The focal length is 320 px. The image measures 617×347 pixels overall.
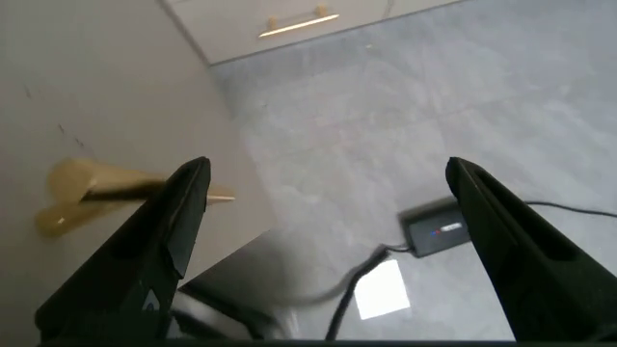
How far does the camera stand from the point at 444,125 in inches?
31.78

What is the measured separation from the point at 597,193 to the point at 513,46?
421mm

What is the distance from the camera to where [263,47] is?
0.71m

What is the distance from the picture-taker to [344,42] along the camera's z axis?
32.95 inches

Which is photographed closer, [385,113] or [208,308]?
[208,308]

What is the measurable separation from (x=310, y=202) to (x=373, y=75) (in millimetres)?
369

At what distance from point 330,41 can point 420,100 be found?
283 millimetres

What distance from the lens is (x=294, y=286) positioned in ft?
2.53

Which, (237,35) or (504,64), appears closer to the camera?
(237,35)

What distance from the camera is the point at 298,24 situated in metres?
0.64

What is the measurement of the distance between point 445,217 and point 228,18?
632 millimetres

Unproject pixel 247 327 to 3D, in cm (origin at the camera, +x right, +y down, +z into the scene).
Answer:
(-10.3, 26.9, 54.7)

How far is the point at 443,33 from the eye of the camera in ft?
2.76

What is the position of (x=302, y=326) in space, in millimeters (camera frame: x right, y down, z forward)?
(-11, 370, 759)

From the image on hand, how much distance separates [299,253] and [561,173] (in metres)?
0.68

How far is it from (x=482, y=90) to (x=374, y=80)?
28.0 cm

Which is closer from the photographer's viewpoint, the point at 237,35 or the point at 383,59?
the point at 237,35

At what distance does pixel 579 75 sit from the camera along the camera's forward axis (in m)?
0.81

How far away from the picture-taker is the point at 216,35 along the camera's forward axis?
2.006 feet

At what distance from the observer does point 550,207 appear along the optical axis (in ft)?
2.52

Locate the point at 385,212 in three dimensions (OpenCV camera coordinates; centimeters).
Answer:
(19.4, 9.9, 78.4)
